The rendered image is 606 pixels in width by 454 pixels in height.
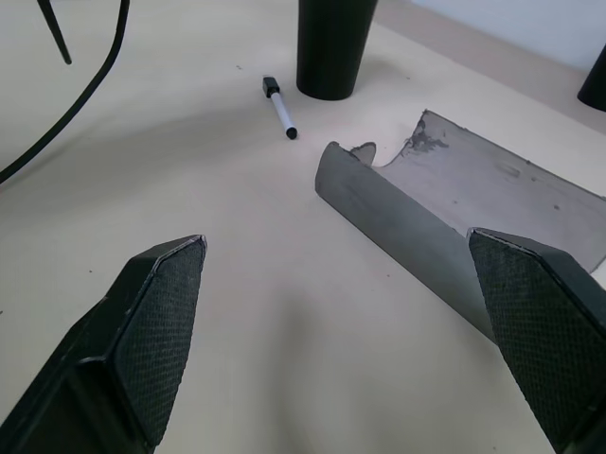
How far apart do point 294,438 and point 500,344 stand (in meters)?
0.085

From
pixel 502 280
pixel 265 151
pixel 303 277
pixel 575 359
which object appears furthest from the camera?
pixel 265 151

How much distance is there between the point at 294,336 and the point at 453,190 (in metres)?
0.171

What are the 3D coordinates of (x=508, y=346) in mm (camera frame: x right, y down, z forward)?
(46, 26, 81)

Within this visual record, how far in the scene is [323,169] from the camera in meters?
0.234

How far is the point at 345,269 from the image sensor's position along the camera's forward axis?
0.202m

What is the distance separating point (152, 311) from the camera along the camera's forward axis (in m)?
0.068

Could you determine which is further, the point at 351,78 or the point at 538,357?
the point at 351,78

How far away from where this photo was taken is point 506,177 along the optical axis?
0.259 meters

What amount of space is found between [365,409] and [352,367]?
0.058ft

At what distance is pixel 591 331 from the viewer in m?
0.060

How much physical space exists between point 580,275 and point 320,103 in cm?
30.7

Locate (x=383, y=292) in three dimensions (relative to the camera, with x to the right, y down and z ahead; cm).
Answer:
(4.4, 3.4, 19.3)

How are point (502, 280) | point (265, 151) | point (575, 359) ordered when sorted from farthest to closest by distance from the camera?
1. point (265, 151)
2. point (502, 280)
3. point (575, 359)

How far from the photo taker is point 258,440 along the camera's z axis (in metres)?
0.133

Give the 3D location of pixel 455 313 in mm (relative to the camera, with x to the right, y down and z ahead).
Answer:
(79, 44, 187)

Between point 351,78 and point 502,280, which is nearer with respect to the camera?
point 502,280

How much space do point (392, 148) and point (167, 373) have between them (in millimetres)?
270

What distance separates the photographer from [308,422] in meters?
0.139

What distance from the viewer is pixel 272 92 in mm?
339

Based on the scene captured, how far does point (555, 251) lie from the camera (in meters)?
0.075

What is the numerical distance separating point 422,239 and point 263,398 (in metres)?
0.114

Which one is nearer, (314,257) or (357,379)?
(357,379)
